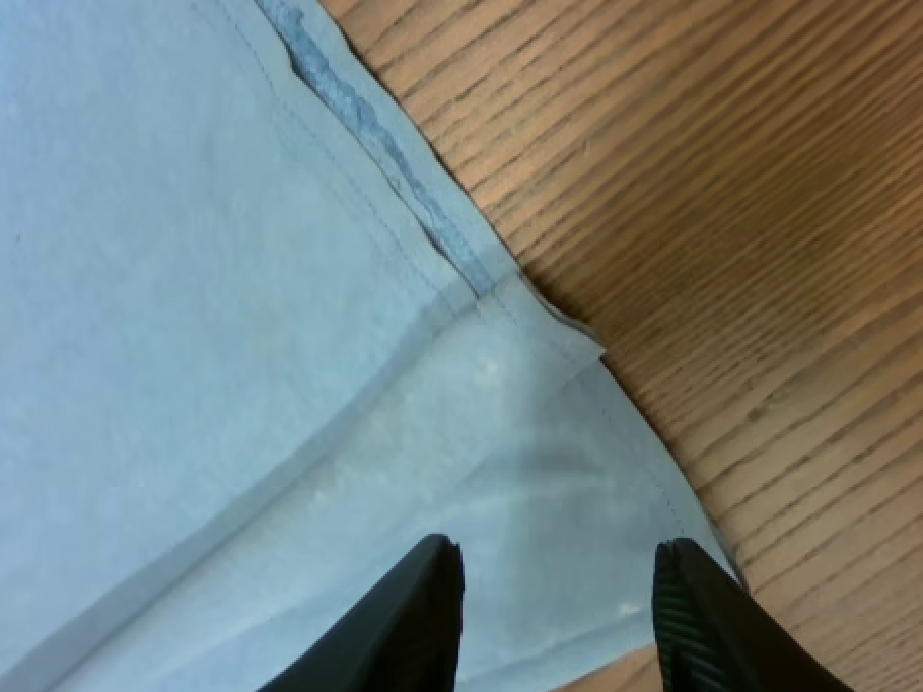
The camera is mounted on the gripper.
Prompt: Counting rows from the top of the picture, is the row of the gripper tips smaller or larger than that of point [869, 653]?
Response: Smaller

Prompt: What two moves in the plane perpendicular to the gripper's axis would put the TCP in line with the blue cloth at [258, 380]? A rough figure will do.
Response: 10 cm to the left, 3 cm down

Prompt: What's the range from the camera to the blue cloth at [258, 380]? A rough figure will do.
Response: 21 cm

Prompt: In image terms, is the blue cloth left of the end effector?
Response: Yep

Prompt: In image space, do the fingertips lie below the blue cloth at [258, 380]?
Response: Yep

